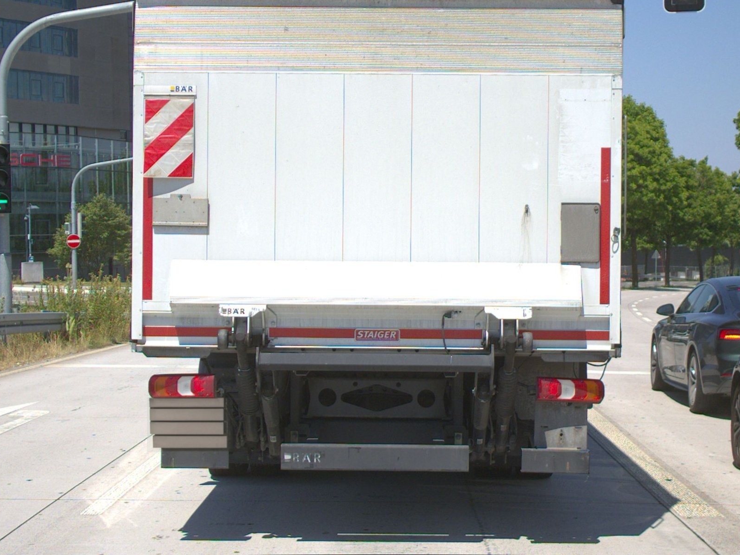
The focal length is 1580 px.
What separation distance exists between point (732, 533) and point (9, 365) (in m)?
14.6

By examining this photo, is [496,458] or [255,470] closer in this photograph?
[496,458]

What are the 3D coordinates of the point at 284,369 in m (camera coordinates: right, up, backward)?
(-0.56, -0.60, -10.40)

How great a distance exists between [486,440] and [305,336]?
1133 millimetres

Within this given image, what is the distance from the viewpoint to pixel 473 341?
7.94 metres

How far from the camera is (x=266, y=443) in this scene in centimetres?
847

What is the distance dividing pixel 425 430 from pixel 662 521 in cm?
172

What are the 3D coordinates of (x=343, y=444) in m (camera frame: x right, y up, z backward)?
(-0.14, -0.88, -8.44)

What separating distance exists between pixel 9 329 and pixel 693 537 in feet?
50.7

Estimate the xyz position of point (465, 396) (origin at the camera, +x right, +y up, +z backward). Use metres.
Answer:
(0.50, -0.63, -8.41)

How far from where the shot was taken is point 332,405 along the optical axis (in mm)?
8623

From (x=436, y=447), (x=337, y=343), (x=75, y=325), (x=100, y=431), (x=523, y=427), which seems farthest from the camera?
(x=75, y=325)

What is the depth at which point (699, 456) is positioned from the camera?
41.0 feet

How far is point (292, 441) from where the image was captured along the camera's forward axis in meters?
8.52

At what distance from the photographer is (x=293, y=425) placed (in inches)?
335

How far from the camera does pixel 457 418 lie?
866 centimetres

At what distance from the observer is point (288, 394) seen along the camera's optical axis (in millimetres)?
10215

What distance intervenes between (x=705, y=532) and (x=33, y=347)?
659 inches

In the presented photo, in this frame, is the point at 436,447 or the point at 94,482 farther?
the point at 94,482

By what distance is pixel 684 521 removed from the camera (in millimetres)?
9360

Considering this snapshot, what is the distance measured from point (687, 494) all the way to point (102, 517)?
3853mm

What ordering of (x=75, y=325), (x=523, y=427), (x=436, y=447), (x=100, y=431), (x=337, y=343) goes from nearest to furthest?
(x=337, y=343) → (x=436, y=447) → (x=523, y=427) → (x=100, y=431) → (x=75, y=325)

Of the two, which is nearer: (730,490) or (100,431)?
(730,490)
